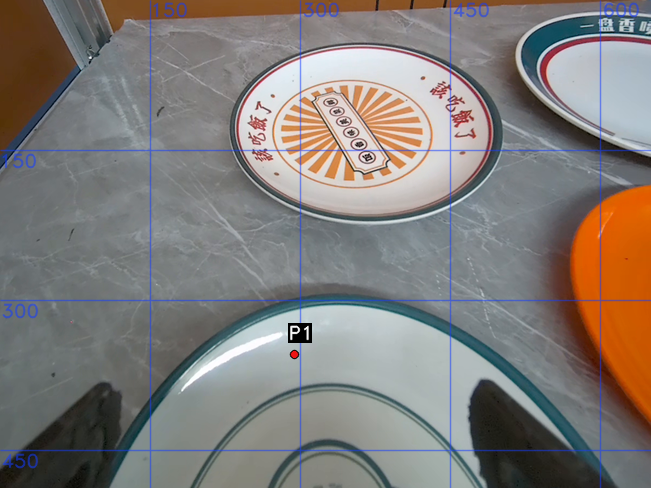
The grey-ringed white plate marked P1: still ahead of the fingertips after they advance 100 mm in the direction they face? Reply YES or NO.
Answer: NO.
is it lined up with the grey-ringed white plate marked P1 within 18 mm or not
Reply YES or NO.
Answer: NO.
